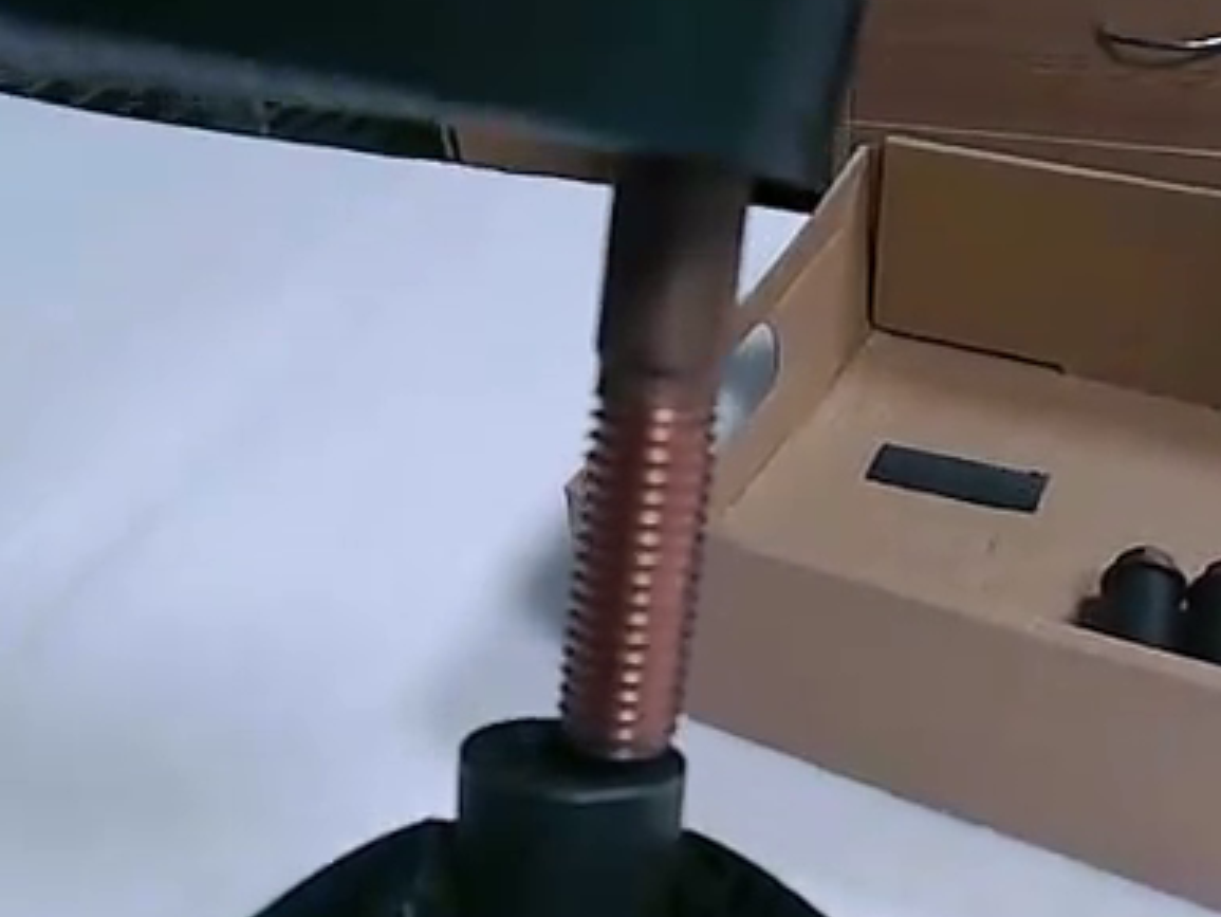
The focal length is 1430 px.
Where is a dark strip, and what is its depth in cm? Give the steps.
Pixel: (899, 468)
Endpoints: (872, 463), (1040, 494)
Apparent size = sqrt((1040 - 872)^2 + (494 - 463)^2) = 171 px
Physical size ≈ 5.0 cm
Depth = focal length * physical size / apparent size = 1430 * 5.0 / 171 = 41.8 cm
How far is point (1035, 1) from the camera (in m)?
1.21
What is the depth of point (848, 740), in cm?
33.2
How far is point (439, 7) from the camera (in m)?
0.09
